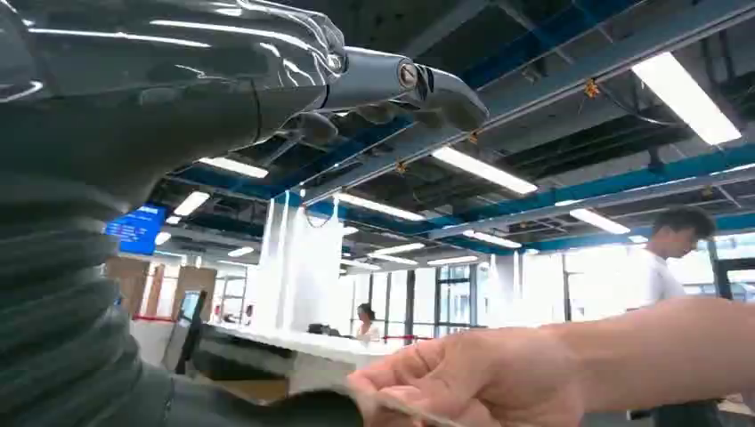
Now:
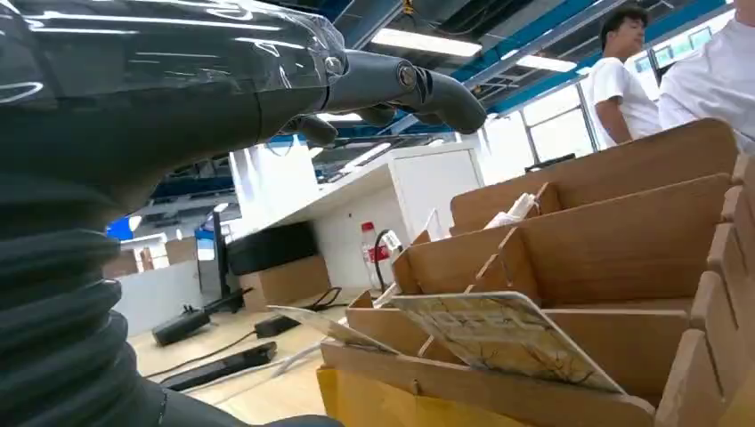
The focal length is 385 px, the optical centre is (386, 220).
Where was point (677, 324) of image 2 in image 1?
out of view
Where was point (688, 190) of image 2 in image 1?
out of view
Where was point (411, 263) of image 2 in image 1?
out of view
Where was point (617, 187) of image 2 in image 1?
out of view
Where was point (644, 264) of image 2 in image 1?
out of view
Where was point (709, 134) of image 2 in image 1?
out of view
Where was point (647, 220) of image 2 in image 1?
out of view
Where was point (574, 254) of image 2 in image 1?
out of view
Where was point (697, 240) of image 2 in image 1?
out of view
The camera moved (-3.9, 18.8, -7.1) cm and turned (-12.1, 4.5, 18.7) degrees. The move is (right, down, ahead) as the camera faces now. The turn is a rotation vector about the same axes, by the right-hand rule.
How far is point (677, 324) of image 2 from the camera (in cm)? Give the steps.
In image 1: out of view, so can't triangulate
Depth ≈ 10.7 cm
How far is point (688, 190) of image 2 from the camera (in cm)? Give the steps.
In image 1: out of view, so can't triangulate
Depth ≈ 16.2 cm
